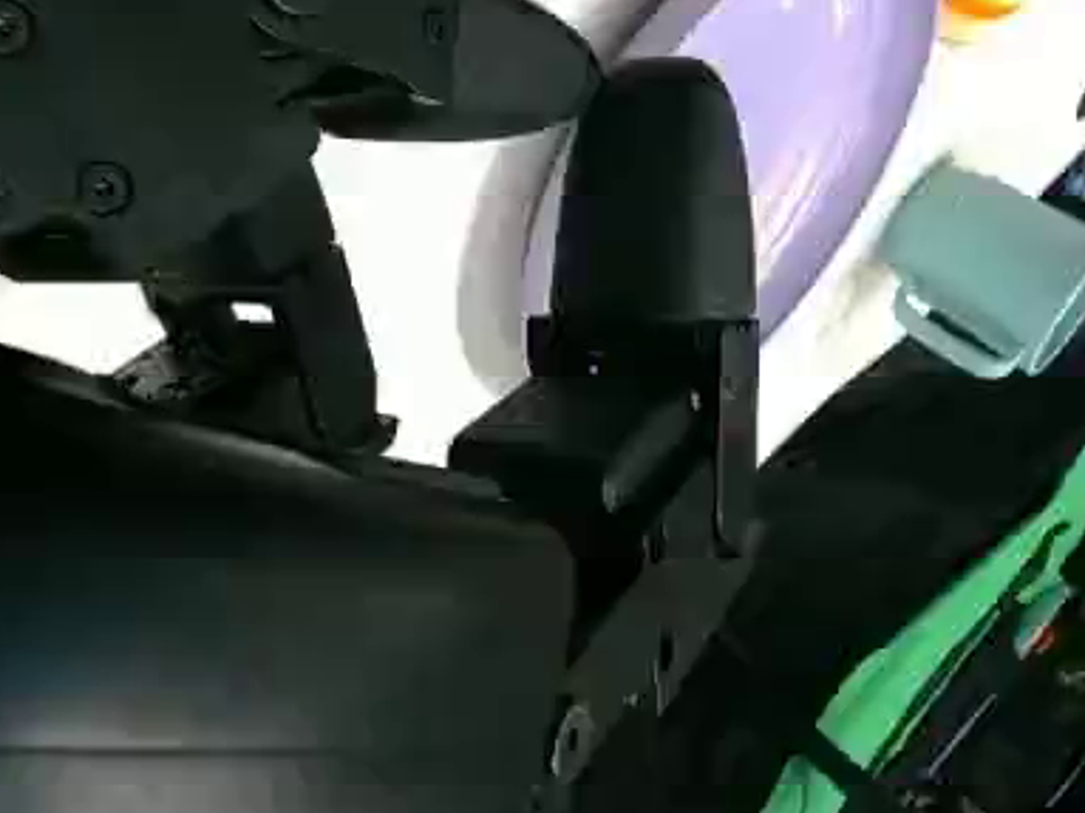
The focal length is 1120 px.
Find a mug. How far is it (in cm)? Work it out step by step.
Location: (1001, 273)
Edge pixels: (888, 228), (1080, 324)
Size in pixels = sqrt((1080 - 888)**2 + (324 - 228)**2) = 215 px
Actual size ~ 10.9 cm
Distance = focal length * actual size / size in pixels = 1120 * 10.9 / 215 = 56.8 cm
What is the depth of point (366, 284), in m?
0.27
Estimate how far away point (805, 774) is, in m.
0.83
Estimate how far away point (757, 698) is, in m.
0.84
